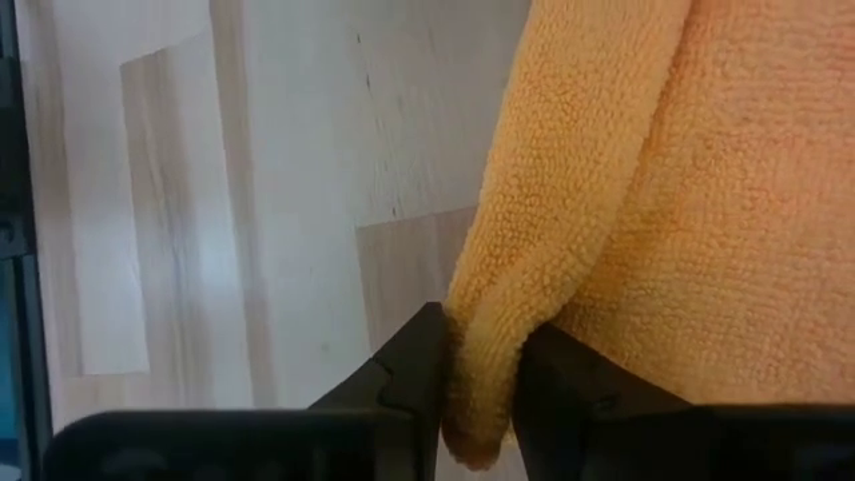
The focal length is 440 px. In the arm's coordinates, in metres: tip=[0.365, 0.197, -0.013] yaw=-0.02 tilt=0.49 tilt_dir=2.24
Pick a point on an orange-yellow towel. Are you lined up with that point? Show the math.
Orange-yellow towel: at (663, 231)
Going straight down, the gripper lands at: (470, 317)
Error right in the picture ≈ 0.044 m
Error up in the picture ≈ 0.021 m
Picture right, in the arm's axes = (cos(yaw), sin(yaw)) = (cos(-0.02), sin(-0.02)) = (1.000, -0.020)
Picture up, in the arm's axes = (-sin(yaw), cos(yaw)) = (0.020, 1.000)
Move = error right × picture right + error up × picture up = 0.044 × (1.000, -0.020) + 0.021 × (0.020, 1.000) = (0.044, 0.020) m
New position = tip + move = (0.365, 0.197) + (0.044, 0.020) = (0.409, 0.217) m
Length of the move = √(0.044² + 0.020²) = 0.048 m
Lined up (within 0.02 m)? 0.048 ≥ 0.02, so no
